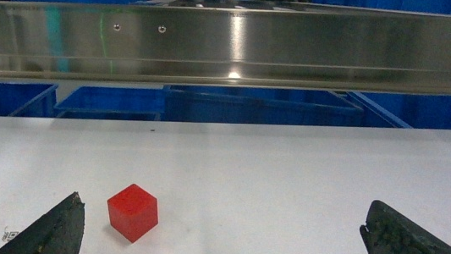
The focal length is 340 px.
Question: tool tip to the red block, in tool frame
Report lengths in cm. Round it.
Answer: Left 7 centimeters / down 15 centimeters / forward 16 centimeters.

